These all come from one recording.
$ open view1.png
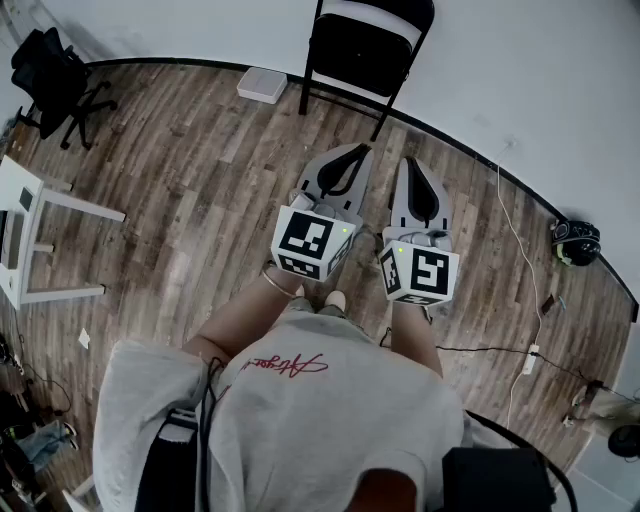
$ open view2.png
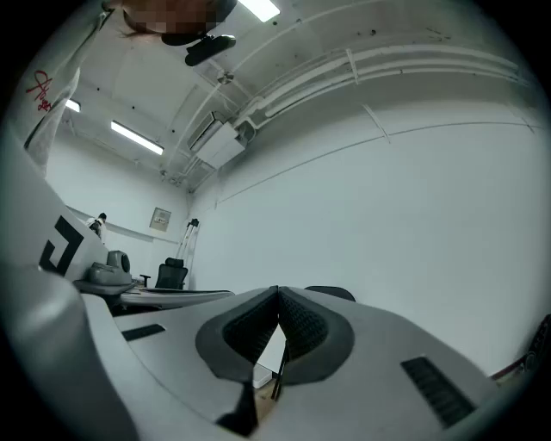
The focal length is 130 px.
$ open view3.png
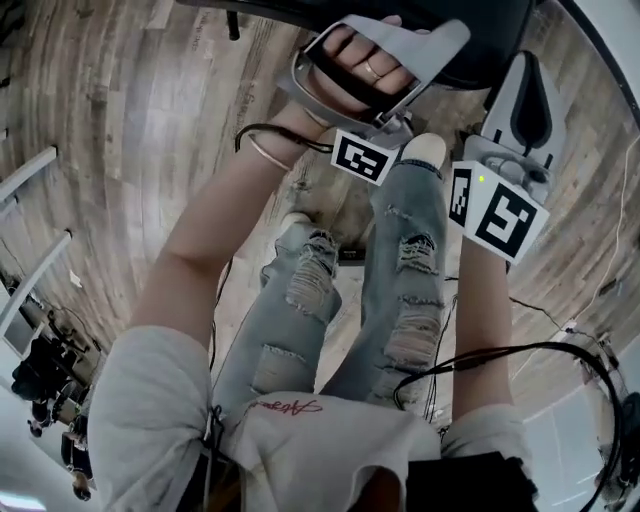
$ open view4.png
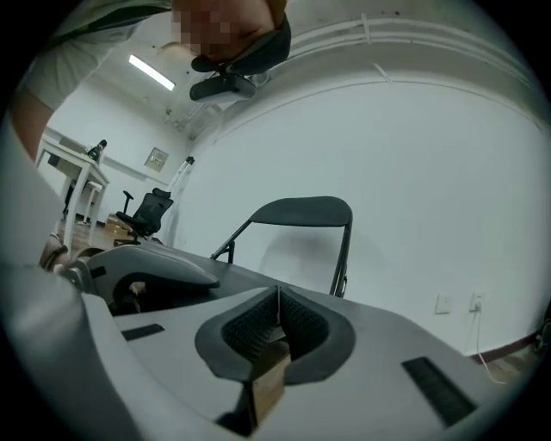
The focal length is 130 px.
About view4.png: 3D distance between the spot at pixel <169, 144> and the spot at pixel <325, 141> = 3.88m
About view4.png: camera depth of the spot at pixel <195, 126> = 2.61m
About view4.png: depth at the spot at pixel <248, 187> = 1.06m
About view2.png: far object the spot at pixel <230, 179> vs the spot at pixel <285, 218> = the spot at pixel <230, 179>
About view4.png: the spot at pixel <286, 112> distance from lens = 1.14m
